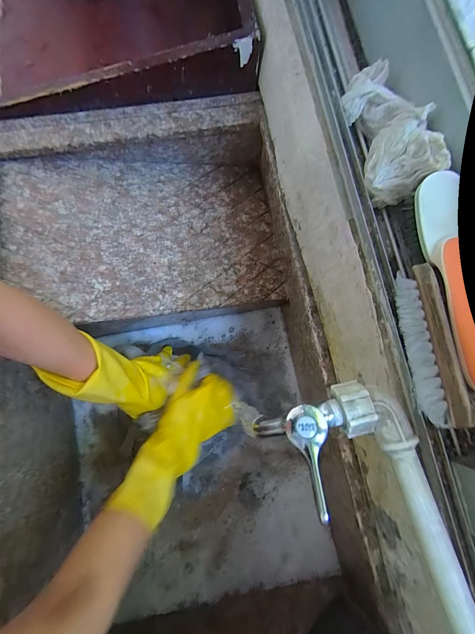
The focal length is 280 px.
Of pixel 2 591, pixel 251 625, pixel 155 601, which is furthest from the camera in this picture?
pixel 155 601

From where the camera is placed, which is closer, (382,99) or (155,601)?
(382,99)

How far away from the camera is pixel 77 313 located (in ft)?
1.412

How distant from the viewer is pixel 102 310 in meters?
0.442

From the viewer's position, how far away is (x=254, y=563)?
1.705 ft

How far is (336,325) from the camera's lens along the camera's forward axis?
340mm

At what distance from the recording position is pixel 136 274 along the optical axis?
470mm

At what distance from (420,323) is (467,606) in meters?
0.191

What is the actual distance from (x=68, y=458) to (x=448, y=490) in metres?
0.565

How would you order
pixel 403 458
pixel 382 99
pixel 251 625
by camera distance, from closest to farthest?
pixel 403 458 < pixel 382 99 < pixel 251 625

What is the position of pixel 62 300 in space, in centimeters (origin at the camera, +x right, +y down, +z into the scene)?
(-26.3, -2.4, 42.8)

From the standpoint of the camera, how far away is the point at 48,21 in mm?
479

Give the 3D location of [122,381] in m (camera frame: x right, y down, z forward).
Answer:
(-0.169, 0.094, 0.417)

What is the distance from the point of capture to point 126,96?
0.429 metres

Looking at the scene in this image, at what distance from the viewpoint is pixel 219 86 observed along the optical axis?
17.09 inches

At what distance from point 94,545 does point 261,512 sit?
328 millimetres

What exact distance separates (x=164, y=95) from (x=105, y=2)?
0.692 feet

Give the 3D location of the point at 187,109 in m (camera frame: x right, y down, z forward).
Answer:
(-0.078, -0.325, 0.446)

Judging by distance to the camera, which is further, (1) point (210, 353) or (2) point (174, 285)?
(1) point (210, 353)

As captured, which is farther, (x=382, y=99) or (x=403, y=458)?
(x=382, y=99)

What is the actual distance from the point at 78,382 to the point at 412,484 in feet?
1.270

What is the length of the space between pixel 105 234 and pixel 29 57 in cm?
31.8

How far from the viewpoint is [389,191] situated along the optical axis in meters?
0.246
